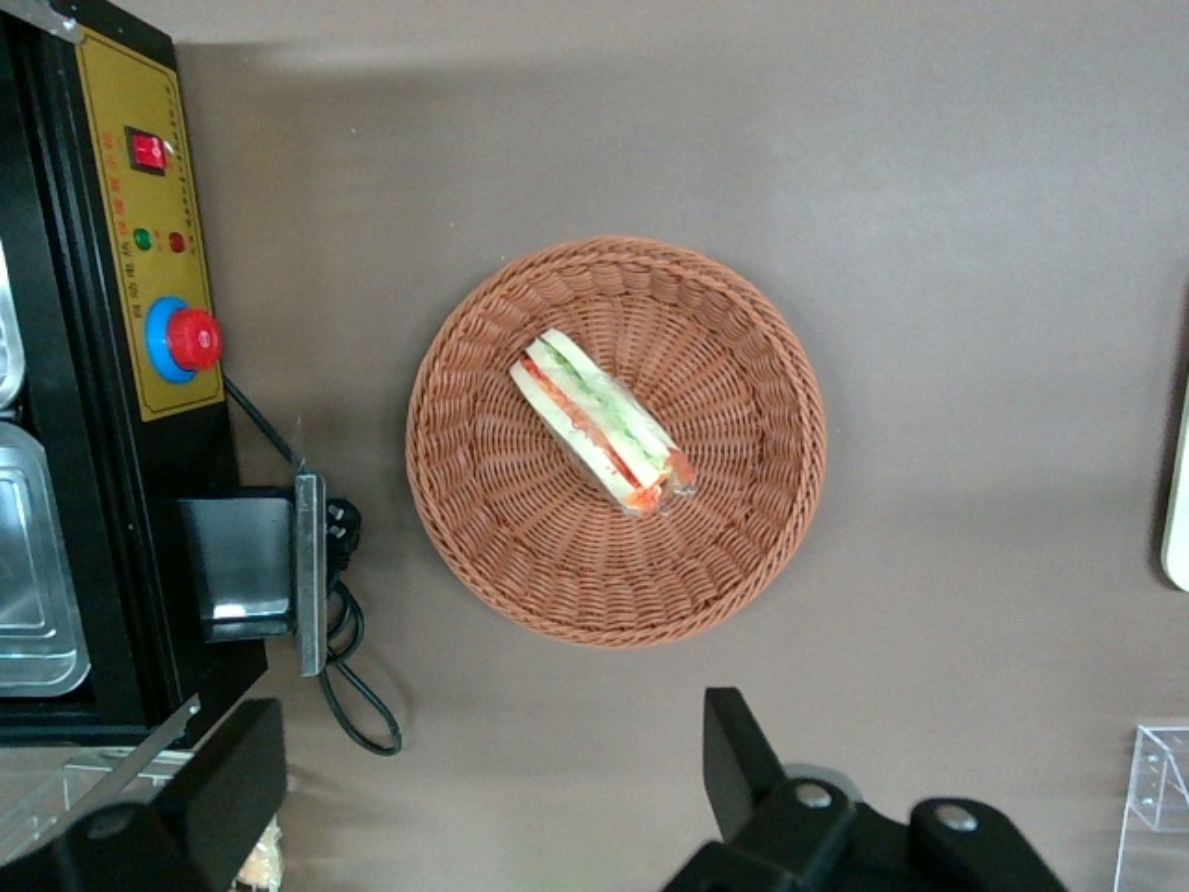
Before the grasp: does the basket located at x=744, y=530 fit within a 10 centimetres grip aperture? no
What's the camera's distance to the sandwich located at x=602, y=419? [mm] The sandwich located at x=602, y=419 sits about 459 millimetres away.
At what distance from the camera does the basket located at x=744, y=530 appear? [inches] Estimated at 21.3 inches.
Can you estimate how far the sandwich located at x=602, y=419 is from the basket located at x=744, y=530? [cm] Just about 15.5 centimetres.
